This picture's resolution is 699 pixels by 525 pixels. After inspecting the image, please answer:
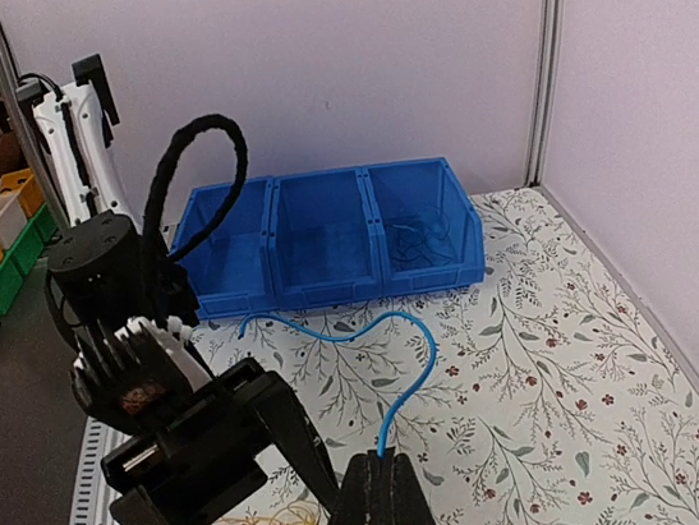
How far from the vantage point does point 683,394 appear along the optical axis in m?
0.450

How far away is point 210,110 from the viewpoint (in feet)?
2.388

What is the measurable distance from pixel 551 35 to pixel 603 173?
28.6 centimetres

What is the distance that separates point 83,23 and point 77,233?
59.8cm

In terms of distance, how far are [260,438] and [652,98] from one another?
0.647 metres

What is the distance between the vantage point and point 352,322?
2.061 ft

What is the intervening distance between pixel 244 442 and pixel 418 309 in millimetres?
451

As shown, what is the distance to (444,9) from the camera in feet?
2.175

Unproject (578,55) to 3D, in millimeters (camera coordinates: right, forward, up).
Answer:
(405, 642, 369)

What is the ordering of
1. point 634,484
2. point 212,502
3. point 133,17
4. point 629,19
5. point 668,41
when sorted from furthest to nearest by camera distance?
1. point 133,17
2. point 629,19
3. point 668,41
4. point 634,484
5. point 212,502

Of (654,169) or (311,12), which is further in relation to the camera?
(311,12)

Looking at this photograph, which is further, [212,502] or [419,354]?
[419,354]

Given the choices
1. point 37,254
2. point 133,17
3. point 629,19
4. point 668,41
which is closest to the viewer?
point 668,41

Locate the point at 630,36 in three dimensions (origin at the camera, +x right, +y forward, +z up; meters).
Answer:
(0.419, 0.496, 0.339)

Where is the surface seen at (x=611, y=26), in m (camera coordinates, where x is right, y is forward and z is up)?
(0.411, 0.531, 0.374)

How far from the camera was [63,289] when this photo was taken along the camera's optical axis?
0.201 m

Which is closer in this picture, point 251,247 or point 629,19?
point 629,19

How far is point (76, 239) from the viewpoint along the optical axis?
0.727 ft

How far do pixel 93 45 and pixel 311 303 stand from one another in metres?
0.584

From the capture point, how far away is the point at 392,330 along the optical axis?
1.996 ft

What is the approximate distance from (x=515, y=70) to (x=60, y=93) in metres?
0.768

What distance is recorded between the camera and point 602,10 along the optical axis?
539 millimetres

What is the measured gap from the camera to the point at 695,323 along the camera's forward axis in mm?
482
